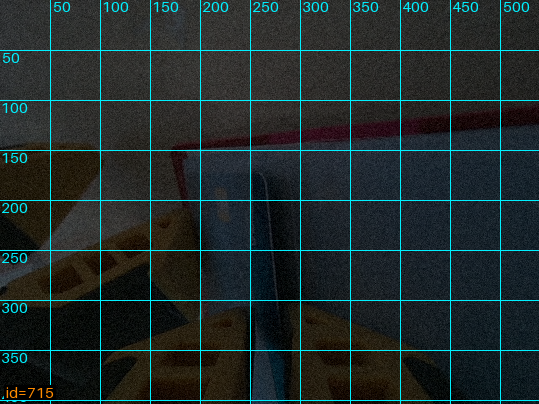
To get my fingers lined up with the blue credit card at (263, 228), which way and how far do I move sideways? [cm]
0.2 centimeters to the left
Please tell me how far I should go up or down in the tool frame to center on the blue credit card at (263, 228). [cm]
2.2 centimeters up
